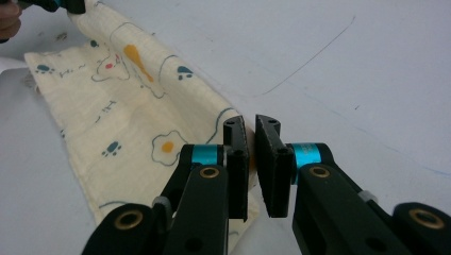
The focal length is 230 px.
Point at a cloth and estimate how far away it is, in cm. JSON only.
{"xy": [135, 107], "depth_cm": 20.1}
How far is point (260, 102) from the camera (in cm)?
18.0
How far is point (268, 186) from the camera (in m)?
0.083
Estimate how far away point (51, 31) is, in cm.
33.9
